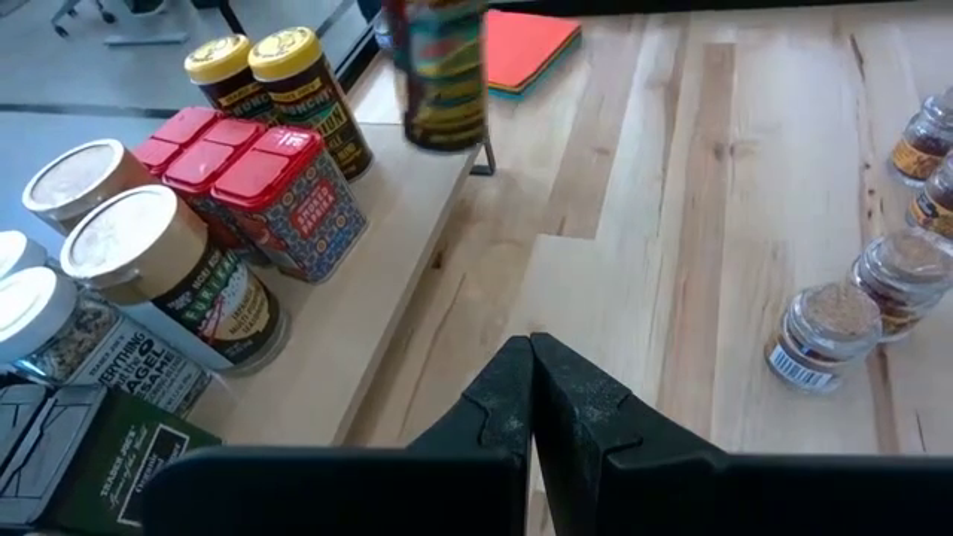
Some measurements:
How far is the tan-lidded jar at (97, 170) located from the pale wooden board at (289, 404)? I need it in centimeters. Format: JSON
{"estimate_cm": 16.8}

I'd like to know the width of the red square tin at (283, 188). I need it in centimeters. Format: JSON
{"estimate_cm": 8.9}

What's the depth of the pale wooden board at (289, 404) in this frame? I need it in centimeters. Format: JSON
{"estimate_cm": 28.0}

Estimate the distance from the camera to the tan-lidded jar at (97, 170). I need it in centimeters. Format: JSON
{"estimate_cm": 26.4}

